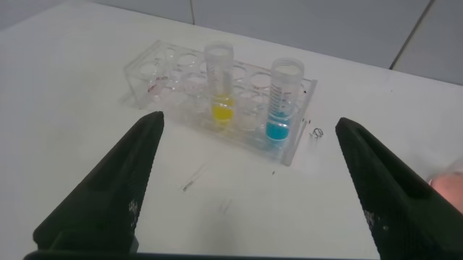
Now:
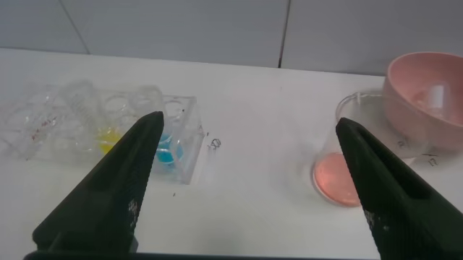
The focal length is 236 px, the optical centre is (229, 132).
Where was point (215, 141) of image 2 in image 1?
[317, 130]
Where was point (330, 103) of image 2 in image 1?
[453, 118]
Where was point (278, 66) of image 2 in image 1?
[390, 68]
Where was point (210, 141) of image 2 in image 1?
[311, 130]
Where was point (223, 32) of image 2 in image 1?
[343, 22]
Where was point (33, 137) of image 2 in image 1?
[149, 89]
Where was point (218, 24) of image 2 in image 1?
[340, 12]
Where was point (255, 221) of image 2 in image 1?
[357, 219]
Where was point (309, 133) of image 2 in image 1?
[424, 145]
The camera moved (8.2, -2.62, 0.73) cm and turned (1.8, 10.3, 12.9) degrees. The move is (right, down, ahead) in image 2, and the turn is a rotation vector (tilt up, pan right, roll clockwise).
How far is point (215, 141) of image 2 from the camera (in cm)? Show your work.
Same point in image 1: (317, 130)
Lens distortion: small
With the camera's turn undone = (317, 130) rotated by (-1.8, -10.3, -12.9) degrees = (270, 123)
Disparity in x = 270 − 215 = 55 px
Pixels from centre = 270 − 229 = 41 px
Depth = (focal length × move right − pixels from centre × move ahead) / disparity = (236 × 8.2 − 41 × 0.73) / 55 = (1935.2 − 29.93) / 55 = 1905.27 / 55 = 34.6 cm
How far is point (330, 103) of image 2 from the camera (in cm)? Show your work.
Same point in image 1: (453, 118)
Lens distortion: small
With the camera's turn undone = (453, 118) rotated by (-1.8, -10.3, -12.9) degrees = (377, 88)
Disparity in x = 377 − 330 = 47 px
Pixels from centre = 377 − 229 = 148 px
Depth = (focal length × move right − pixels from centre × move ahead) / disparity = (236 × 8.2 − 148 × 0.73) / 47 = (1935.2 − 108.04) / 47 = 1827.16 / 47 = 38.9 cm
